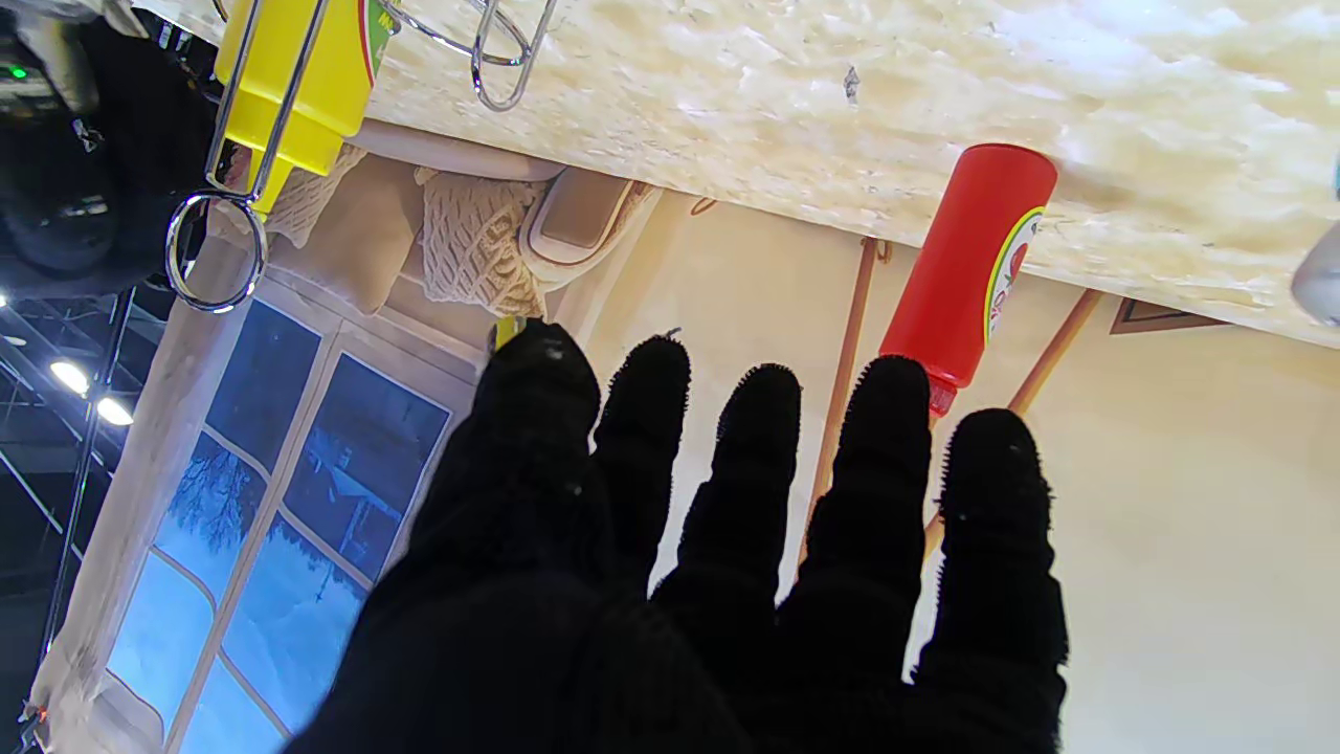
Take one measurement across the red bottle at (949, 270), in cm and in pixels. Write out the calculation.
Physical span ~ 4.5 cm
Opposite edges: (918, 257), (1007, 294)
Span in the image = sqrt((1007 - 918)**2 + (294 - 257)**2) = 96 px
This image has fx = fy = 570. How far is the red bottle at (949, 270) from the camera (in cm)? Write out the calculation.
Depth = focal length * physical span / span in the image = 570 * 4.5 / 96 = 26.7 cm
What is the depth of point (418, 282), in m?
0.687
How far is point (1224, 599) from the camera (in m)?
0.367
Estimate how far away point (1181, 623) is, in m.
0.376
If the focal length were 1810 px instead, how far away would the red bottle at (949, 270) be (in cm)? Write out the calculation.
Depth = focal length * physical span / span in the image = 1810 * 4.5 / 96 = 84.8 cm
